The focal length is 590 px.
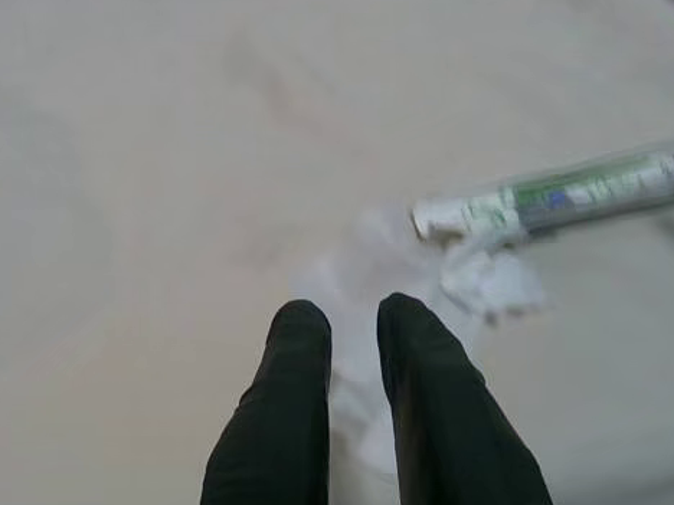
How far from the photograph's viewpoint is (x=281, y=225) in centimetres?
25.5

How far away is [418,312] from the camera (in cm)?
9.5

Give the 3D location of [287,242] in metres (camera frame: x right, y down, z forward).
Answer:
(-0.021, -0.004, 0.248)

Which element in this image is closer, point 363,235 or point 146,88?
point 363,235

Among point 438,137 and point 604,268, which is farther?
point 438,137

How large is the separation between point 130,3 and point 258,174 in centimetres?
21.2

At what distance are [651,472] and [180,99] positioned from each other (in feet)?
0.904

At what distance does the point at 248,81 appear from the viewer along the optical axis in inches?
13.05

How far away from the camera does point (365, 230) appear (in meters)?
0.248

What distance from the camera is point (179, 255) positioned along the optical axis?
245 millimetres

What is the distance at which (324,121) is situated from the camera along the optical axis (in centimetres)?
30.4

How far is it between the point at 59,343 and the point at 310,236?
0.109 m

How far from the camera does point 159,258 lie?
0.244m

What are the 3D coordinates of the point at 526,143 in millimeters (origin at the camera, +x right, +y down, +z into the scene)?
(90, -52, 285)

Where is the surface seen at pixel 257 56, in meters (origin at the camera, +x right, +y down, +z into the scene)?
(-0.048, -0.117, 0.349)

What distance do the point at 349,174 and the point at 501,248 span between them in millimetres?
77

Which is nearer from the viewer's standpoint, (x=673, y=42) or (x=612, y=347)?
(x=612, y=347)

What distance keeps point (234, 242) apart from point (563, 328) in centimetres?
13.4

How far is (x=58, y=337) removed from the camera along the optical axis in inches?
8.57

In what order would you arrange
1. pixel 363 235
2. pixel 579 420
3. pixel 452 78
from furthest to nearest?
pixel 452 78
pixel 363 235
pixel 579 420

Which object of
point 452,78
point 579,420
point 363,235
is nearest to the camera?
point 579,420

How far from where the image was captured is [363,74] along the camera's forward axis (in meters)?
0.332

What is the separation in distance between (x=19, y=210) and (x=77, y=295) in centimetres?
6.5
